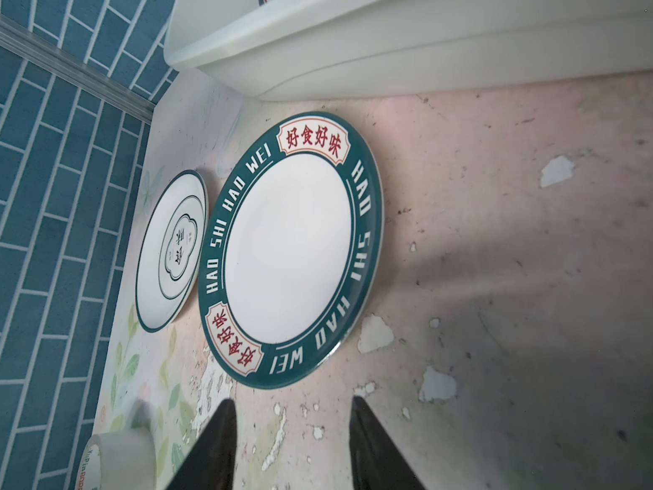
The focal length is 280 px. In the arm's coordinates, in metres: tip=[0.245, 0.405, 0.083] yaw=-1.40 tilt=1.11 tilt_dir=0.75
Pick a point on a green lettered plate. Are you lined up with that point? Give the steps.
Green lettered plate: pixel (293, 231)
Going straight down, the gripper lands at: (387, 398)
Gap right in the picture ≈ -0.056 m
Gap up in the picture ≈ 0.100 m
Picture right, in the arm's axes = (cos(yaw), sin(yaw)) = (cos(-1.40), sin(-1.40)) = (0.170, -0.985)
Picture up, in the arm's axes = (-sin(yaw), cos(yaw)) = (0.985, 0.170)
Move = gap right · picture right + gap up · picture up = -0.056 · (0.170, -0.985) + 0.100 · (0.985, 0.170) = (0.089, 0.072) m
Target = tip + move = (0.245, 0.405) + (0.089, 0.072) = (0.334, 0.477) m
Distance to move = √(0.089² + 0.072²) = 0.114 m
Lined up (within 0.02 m)? 0.114 ≥ 0.02, so no
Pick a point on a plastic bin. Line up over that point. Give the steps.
Plastic bin: pixel (329, 41)
Going straight down, the gripper lands at: (387, 398)
Gap right in the picture ≈ 0.026 m (as if seen from straight overhead; perspective puts the point's pixel left of the landing spot)
Gap up in the picture ≈ 0.147 m
Picture right, in the arm's axes = (cos(yaw), sin(yaw)) = (cos(-1.40), sin(-1.40)) = (0.170, -0.985)
Picture up, in the arm's axes = (-sin(yaw), cos(yaw)) = (0.985, 0.170)
Move = gap right · picture right + gap up · picture up = 0.026 · (0.170, -0.985) + 0.147 · (0.985, 0.170) = (0.149, -0.001) m
Target = tip + move = (0.245, 0.405) + (0.149, -0.001) = (0.394, 0.404) m
Distance to move = √(0.149² + (-0.001)²) = 0.149 m
Lined up to begin with (within 0.02 m)? 0.149 ≥ 0.02, so no
